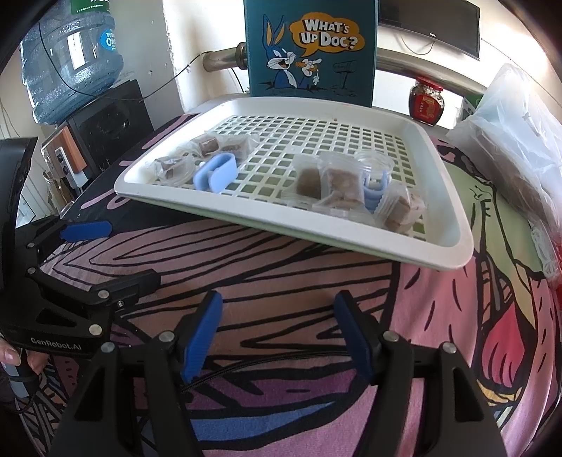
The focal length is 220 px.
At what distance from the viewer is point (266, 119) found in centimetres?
28.3

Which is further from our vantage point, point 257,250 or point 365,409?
point 257,250

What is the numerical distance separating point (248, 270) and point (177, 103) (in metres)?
0.498

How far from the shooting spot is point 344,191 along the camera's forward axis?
134 millimetres

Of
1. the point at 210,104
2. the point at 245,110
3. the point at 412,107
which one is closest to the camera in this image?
the point at 245,110

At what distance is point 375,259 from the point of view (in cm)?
13.9

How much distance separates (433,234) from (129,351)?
0.656ft

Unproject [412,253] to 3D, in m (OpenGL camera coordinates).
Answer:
(0.072, -0.009, -0.099)

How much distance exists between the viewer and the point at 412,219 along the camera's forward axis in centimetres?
12.6

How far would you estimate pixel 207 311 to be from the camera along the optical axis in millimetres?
94

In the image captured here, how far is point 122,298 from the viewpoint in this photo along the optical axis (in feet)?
0.327

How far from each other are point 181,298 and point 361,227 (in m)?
0.120

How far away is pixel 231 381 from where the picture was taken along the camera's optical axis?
3.78 inches

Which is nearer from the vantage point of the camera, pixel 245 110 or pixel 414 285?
pixel 414 285

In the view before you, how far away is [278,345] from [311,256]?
0.208 ft

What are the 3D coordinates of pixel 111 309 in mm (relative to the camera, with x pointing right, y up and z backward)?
(-93, -40, -88)

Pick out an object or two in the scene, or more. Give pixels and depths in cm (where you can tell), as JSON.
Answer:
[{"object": "red jar", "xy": [427, 102], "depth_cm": 29.5}, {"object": "white slotted tray", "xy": [453, 243], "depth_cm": 10.6}, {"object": "clear round lid", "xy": [373, 162]}, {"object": "water bottle", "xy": [70, 53]}, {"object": "blue clip", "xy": [218, 173], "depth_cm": 16.5}]

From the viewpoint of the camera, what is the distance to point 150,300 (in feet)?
0.421
